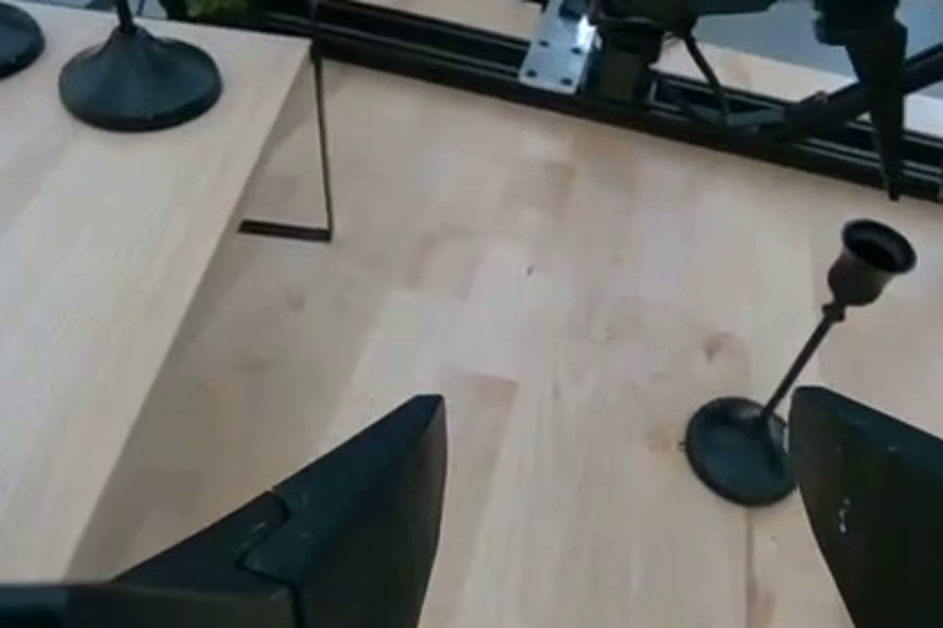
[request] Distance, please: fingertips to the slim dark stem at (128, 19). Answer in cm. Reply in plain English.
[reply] The slim dark stem at (128, 19) is 32.0 cm away.
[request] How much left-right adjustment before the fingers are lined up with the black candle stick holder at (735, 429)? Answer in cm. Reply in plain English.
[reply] For the black candle stick holder at (735, 429): 9.9 cm to the right.
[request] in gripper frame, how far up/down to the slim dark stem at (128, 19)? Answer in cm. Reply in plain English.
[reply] The up/down move of the end effector in its own frame that lines it up with the slim dark stem at (128, 19) is 5.4 cm up.
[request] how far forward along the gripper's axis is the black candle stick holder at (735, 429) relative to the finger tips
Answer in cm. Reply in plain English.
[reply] It's 28.1 cm.
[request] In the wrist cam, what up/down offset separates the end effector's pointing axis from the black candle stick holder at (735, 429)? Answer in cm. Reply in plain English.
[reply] That's 17.0 cm down, gripper frame.
